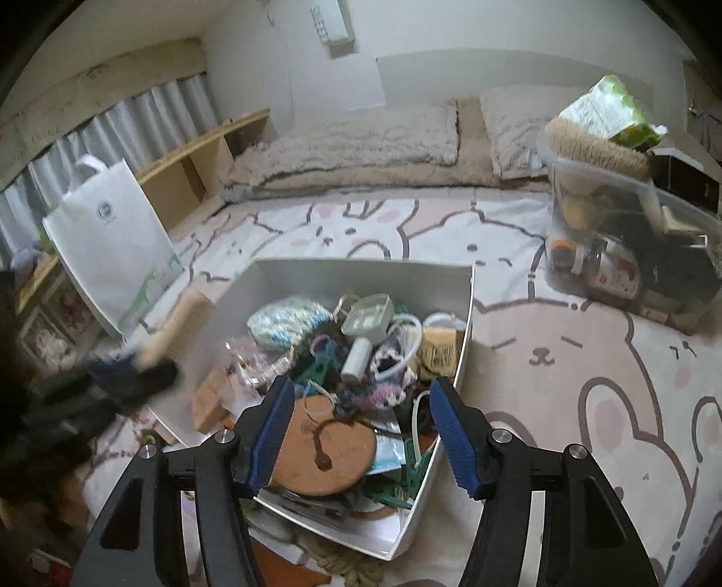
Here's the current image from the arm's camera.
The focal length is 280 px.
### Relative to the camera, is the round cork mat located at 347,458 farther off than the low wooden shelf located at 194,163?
no

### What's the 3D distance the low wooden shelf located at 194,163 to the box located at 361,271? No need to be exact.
around 1.17m

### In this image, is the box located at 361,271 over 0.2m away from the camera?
yes

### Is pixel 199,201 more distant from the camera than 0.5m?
yes

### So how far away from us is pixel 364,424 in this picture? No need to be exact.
around 0.22m

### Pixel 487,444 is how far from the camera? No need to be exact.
around 0.08m

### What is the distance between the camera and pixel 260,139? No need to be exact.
around 1.14m

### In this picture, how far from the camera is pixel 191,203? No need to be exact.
around 1.03m

